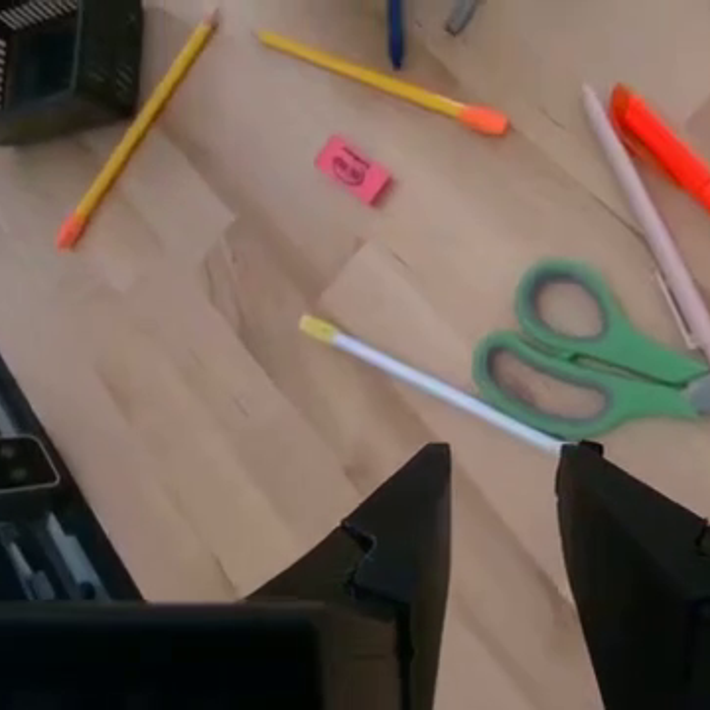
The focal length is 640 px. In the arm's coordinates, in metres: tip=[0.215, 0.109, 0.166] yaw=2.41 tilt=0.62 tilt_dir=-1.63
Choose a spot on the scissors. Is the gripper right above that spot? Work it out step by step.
Scissors: pixel (616, 371)
Where the gripper would land: (646, 447)
Gap right in the picture ≈ -0.012 m
Gap up in the picture ≈ 0.032 m
Picture right, in the arm's axes = (cos(yaw), sin(yaw)) = (cos(2.41), sin(2.41)) = (-0.744, 0.668)
Picture up, in the arm's axes = (-sin(yaw), cos(yaw)) = (-0.668, -0.744)
Move = gap right × picture right + gap up × picture up = -0.012 × (-0.744, 0.668) + 0.032 × (-0.668, -0.744) = (-0.012, -0.032) m
Goal = tip + move = (0.215, 0.109) + (-0.012, -0.032) = (0.203, 0.077) m
Distance to move = √((-0.012)² + (-0.032)²) = 0.034 m
Lined up (within 0.02 m)? 0.034 ≥ 0.02, so no
